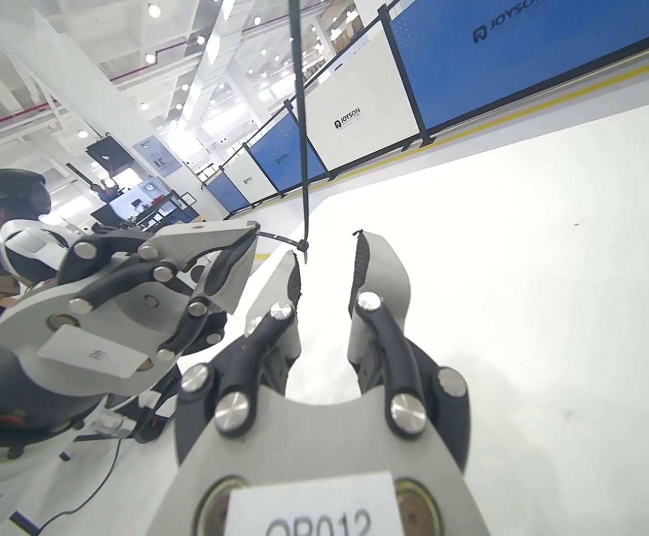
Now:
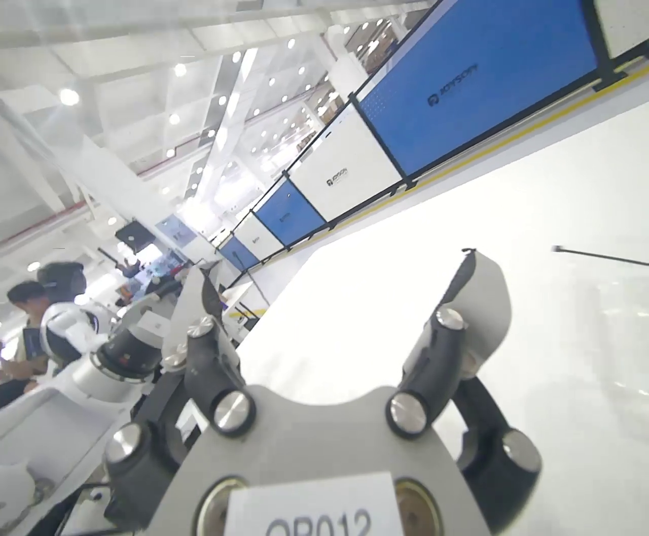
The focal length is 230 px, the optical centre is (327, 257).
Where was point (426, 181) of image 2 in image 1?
[446, 139]
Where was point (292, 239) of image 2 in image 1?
[287, 185]
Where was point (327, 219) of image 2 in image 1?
[329, 168]
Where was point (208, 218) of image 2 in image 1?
[194, 147]
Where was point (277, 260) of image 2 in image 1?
[268, 205]
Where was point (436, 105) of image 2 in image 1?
[482, 42]
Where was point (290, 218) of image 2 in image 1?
[288, 160]
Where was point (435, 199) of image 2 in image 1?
[512, 145]
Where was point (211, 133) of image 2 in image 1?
[200, 40]
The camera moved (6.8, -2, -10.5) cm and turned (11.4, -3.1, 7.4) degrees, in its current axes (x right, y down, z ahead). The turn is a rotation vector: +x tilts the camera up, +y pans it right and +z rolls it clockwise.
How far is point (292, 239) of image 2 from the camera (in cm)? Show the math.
Same point in image 1: (287, 185)
Lens distortion: small
Without the rotation = (287, 185) rotated by (-11.4, 3.1, -7.4) degrees = (295, 238)
Parallax in x = 295 - 292 = 3 px, too small to triangulate
Depth by eye ≈ 411.0 cm
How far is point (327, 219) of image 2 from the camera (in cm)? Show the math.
Same point in image 1: (329, 168)
Lens distortion: small
Without the rotation = (329, 168) rotated by (-11.4, 3.1, -7.4) degrees = (333, 217)
Parallax in x = 333 - 327 = 6 px, too small to triangulate
Depth by eye ≈ 346.3 cm
